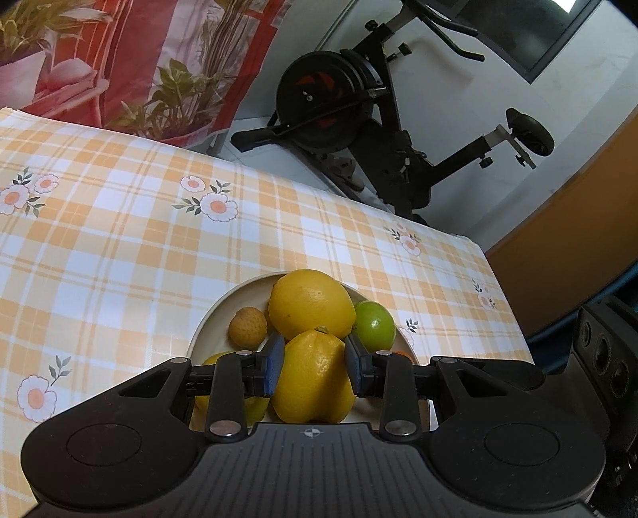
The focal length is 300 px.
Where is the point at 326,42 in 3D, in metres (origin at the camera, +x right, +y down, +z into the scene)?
(0.069, -1.134, 1.162)

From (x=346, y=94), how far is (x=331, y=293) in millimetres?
1102

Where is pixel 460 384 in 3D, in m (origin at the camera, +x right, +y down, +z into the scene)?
(0.044, 0.034, 0.075)

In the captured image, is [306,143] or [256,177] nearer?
[256,177]

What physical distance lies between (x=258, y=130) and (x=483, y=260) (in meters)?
1.111

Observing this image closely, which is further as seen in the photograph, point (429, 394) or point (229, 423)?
point (429, 394)

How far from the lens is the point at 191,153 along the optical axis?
1.014 feet

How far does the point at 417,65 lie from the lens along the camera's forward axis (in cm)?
106.9

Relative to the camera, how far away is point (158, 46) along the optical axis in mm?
395

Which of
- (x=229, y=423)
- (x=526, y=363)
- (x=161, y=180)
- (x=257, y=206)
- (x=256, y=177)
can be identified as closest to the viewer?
(x=229, y=423)

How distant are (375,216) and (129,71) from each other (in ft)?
1.727

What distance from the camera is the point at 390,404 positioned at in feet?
0.231

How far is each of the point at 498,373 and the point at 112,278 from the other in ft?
0.922

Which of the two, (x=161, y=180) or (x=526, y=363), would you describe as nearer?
(x=526, y=363)

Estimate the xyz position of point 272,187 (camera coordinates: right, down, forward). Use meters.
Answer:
(-0.047, -0.095, 0.334)

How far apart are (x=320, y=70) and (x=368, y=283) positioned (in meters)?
1.119

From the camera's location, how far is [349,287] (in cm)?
25.5

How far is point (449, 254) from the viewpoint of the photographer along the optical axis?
463 millimetres

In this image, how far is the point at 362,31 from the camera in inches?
42.74

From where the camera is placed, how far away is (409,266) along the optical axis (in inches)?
14.79

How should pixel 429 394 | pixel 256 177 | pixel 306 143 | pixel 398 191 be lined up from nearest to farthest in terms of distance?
pixel 429 394 → pixel 256 177 → pixel 398 191 → pixel 306 143

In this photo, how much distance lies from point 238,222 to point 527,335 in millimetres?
933

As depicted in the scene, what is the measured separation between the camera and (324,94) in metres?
1.086
